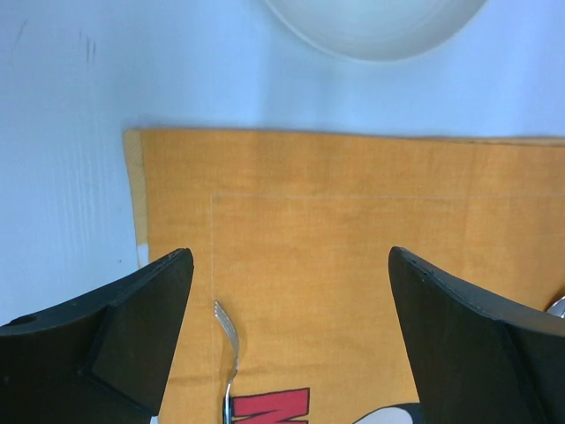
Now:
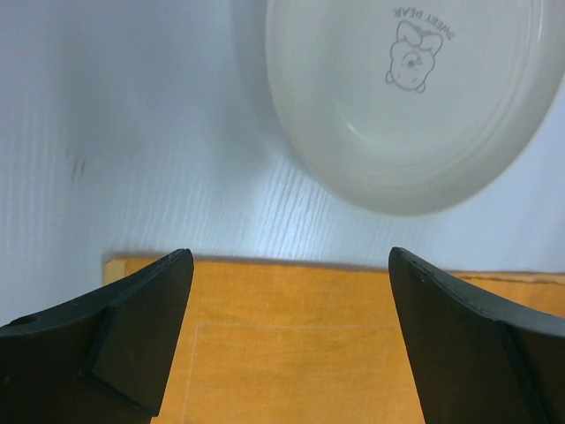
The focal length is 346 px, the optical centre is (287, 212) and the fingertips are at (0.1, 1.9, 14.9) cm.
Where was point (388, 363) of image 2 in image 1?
[404, 238]
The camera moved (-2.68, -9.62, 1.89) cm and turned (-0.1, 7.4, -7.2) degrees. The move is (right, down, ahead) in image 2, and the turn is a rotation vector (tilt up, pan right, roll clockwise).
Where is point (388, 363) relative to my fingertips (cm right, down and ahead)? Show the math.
Same point in image 1: (404, 238)
Lens distortion: small
With the camera's turn undone = (404, 238) rotated by (0.1, -7.4, 7.2) degrees = (352, 248)
Parallax in y = 248 − 363 = -115 px
Pixels from centre = 248 − 212 = 36 px
Depth = (focal length × move down − pixels from centre × move ahead) / parallax = (346 × (-9.62) − 36 × 1.89) / (-115) = (-3328.52 − 68.04) / (-115) = -3396.56 / (-115) = 29.5 cm
Right of the camera ≈ 8.8 cm
Down from the camera ≈ 13.0 cm
Offset = (right, down, depth) − fingertips = (8.8, 13.0, 29.5) − (0.1, 1.9, 14.9) = (8.7, 11.1, 14.6) cm
Between the fingers? no
